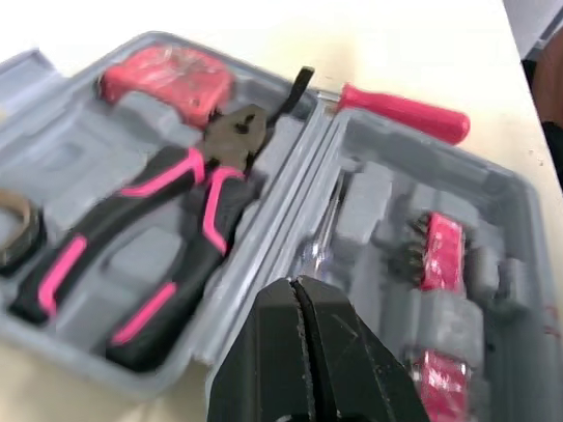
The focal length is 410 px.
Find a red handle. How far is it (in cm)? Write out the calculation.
Location: (447, 124)
Edges: (342, 93), (468, 131)
Size in the image = sqrt((468 - 342)**2 + (131 - 93)**2) = 132 px
Physical size ~ 8.3 cm
Distance from the camera = focal length * physical size / size in the image = 410 * 8.3 / 132 = 25.8 cm
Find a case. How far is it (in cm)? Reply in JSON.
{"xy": [66, 147], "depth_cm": 18.0}
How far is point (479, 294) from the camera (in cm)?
17.7
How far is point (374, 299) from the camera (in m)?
0.168
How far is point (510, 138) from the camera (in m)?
0.298
